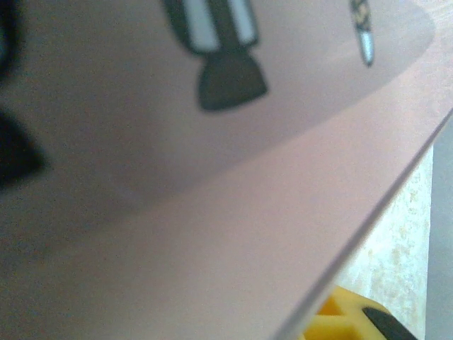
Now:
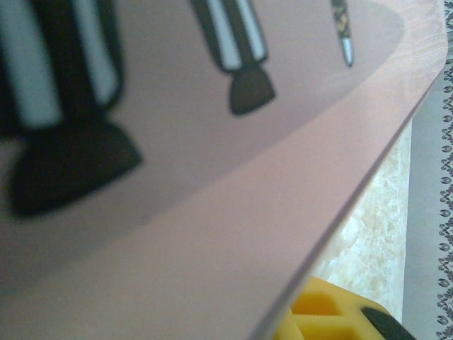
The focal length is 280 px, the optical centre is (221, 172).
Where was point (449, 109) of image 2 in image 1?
out of view
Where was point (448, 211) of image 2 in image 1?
out of view
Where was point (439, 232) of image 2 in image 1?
out of view
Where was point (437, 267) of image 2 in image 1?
out of view
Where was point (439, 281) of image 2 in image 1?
out of view
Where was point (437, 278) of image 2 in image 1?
out of view
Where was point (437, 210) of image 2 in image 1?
out of view
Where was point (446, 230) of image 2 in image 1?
out of view
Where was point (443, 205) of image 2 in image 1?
out of view
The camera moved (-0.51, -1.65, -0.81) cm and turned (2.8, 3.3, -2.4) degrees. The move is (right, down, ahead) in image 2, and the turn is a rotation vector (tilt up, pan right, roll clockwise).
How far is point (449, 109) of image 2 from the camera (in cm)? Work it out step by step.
In image 1: out of view, so can't triangulate
Estimated depth: about 52.5 cm
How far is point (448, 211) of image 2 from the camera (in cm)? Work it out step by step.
In image 1: out of view, so can't triangulate
Estimated depth: about 48.8 cm
